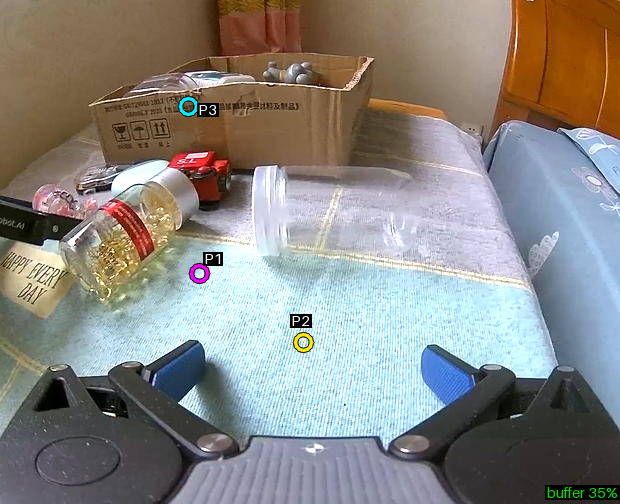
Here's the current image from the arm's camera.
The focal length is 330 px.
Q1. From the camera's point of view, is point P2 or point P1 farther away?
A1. point P1

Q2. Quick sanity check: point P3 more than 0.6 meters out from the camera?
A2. nope

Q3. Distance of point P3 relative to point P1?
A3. roughly 0.148 meters

